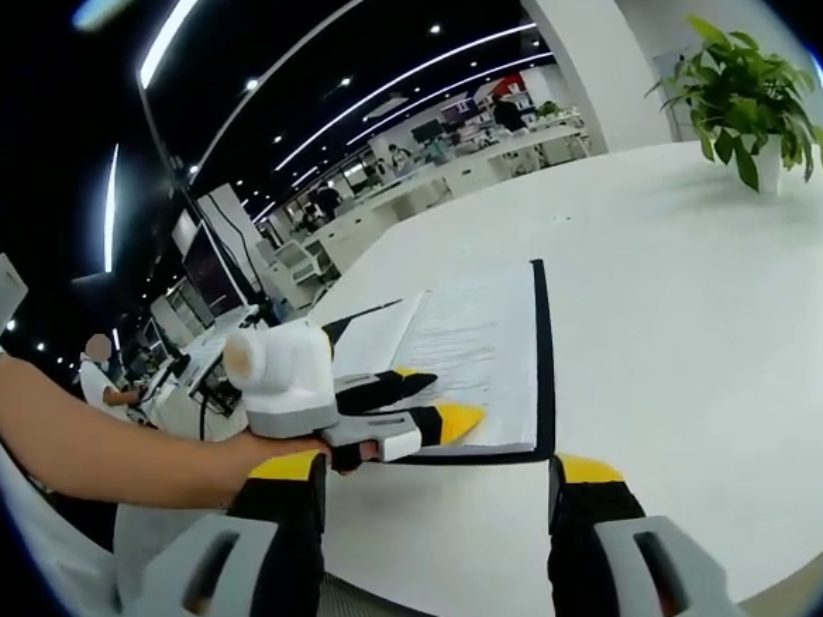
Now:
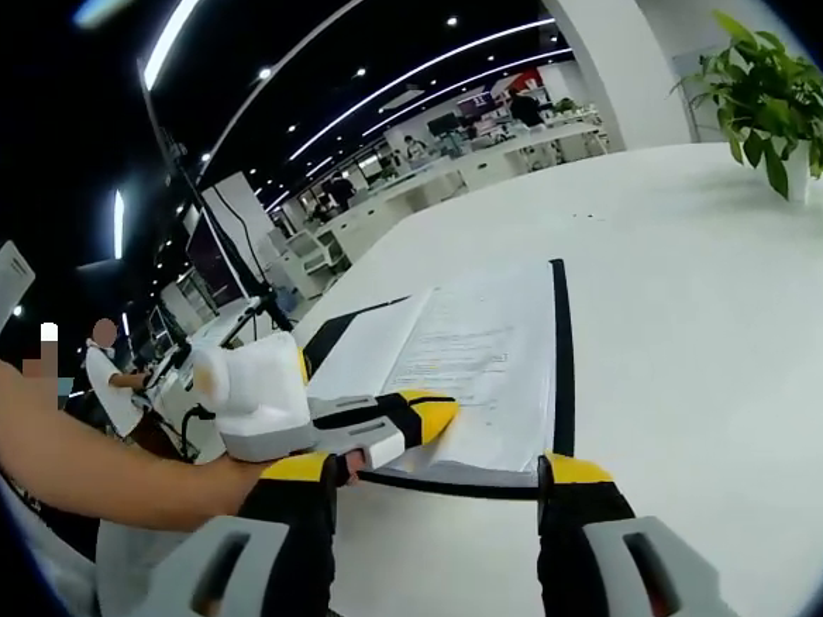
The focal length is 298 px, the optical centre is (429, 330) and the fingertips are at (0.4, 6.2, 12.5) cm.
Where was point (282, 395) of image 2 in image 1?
[312, 374]
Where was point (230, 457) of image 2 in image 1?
[254, 434]
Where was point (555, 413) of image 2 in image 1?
[538, 394]
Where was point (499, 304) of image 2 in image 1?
[486, 302]
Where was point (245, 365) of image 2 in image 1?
[280, 344]
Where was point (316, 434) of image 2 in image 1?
[337, 417]
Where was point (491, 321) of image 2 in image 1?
[478, 317]
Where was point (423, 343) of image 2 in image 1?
[417, 339]
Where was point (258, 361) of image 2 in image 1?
[291, 341]
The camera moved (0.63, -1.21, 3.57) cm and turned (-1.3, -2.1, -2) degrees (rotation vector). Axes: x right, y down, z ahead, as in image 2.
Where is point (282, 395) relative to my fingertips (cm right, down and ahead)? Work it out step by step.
Same point in image 1: (312, 374)
Lens distortion: too large to triangulate
Depth ≈ 15.8 cm
Right of the camera ≈ -8.7 cm
Down from the camera ≈ 3.9 cm
Offset = (right, down, depth) − fingertips = (-8.7, 3.9, 15.8) − (0.4, 6.2, 12.5) = (-9.1, -2.3, 3.3) cm
Between the fingers? no
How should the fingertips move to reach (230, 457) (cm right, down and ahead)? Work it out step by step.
Same point in image 1: (254, 434)
Lens distortion: too large to triangulate
Depth ≈ 16.1 cm
Right of the camera ≈ -14.0 cm
Down from the camera ≈ 9.0 cm
Offset = (right, down, depth) − fingertips = (-14.0, 9.0, 16.1) − (0.4, 6.2, 12.5) = (-14.4, 2.8, 3.6) cm
Between the fingers? no
